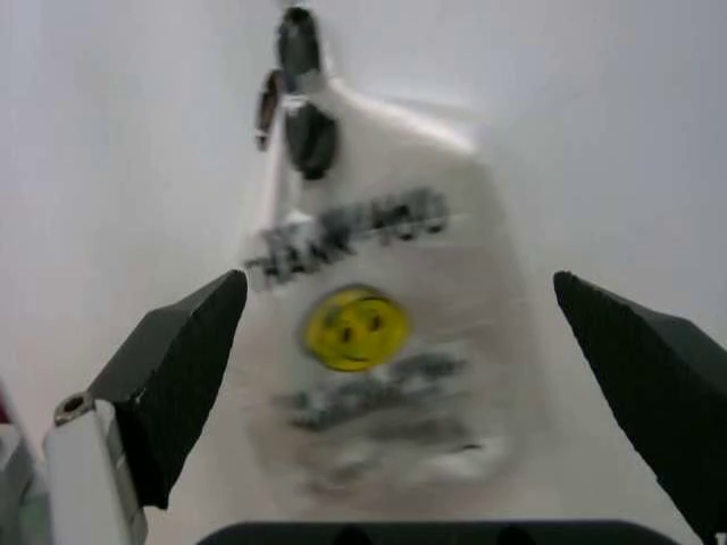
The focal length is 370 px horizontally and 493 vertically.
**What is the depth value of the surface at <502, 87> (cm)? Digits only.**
33.5

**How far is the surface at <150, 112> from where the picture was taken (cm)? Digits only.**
45.8

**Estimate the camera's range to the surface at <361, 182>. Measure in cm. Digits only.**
38.2

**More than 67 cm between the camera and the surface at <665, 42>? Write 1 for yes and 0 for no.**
0

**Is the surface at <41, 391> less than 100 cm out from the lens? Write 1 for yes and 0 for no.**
1

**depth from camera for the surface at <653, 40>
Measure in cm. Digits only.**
29.4

